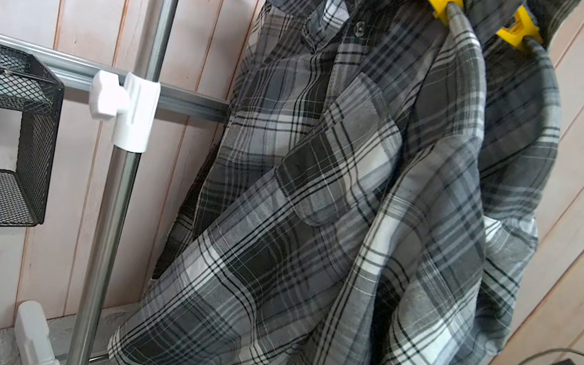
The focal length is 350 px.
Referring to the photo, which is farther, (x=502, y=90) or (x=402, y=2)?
(x=502, y=90)

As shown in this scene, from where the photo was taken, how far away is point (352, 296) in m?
0.30

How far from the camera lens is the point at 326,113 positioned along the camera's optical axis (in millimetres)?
357

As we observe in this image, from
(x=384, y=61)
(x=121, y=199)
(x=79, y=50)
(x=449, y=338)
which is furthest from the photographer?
(x=79, y=50)

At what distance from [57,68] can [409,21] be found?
34.3 centimetres

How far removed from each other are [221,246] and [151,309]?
12.2cm

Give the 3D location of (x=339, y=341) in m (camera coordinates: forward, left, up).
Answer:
(0.310, -0.038, -0.129)

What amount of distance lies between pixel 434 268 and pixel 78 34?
1.409ft

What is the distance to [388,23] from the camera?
0.33 meters

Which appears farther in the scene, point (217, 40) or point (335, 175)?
point (217, 40)

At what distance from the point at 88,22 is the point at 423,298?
0.44 meters

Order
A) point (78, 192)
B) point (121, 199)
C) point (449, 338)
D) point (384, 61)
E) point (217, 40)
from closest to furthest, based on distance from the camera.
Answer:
point (121, 199), point (449, 338), point (384, 61), point (78, 192), point (217, 40)

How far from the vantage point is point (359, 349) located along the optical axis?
30.4 cm

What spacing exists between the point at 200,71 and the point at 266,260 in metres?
0.31

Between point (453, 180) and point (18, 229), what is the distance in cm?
50.4

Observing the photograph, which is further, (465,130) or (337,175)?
(337,175)

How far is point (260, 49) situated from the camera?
0.48 m

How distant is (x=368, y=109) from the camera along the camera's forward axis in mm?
320

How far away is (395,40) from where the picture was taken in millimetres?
322

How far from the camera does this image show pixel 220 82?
56.6 centimetres

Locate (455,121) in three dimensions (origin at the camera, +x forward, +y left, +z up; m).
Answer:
(0.269, -0.106, 0.038)

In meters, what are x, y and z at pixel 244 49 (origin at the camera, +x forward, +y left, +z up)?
(0.575, 0.082, 0.200)

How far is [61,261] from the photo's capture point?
0.48 metres
